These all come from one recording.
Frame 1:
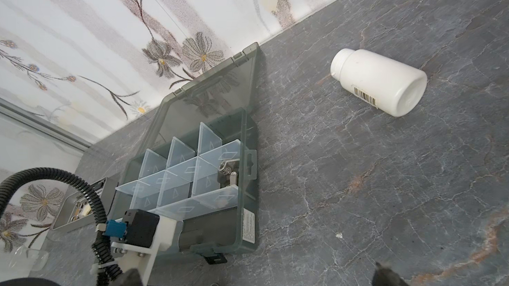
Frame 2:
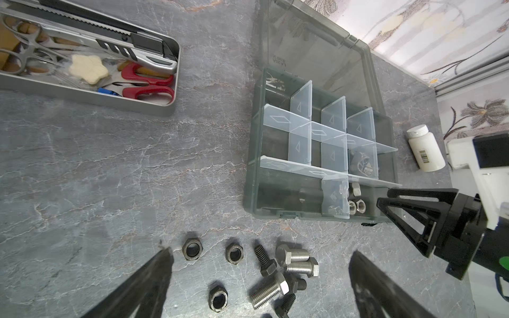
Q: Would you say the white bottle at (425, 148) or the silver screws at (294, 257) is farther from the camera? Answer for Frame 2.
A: white bottle
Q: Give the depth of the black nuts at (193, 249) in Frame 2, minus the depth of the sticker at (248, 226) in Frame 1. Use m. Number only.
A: -0.074
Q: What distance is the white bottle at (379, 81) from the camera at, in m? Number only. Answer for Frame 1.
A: 0.254
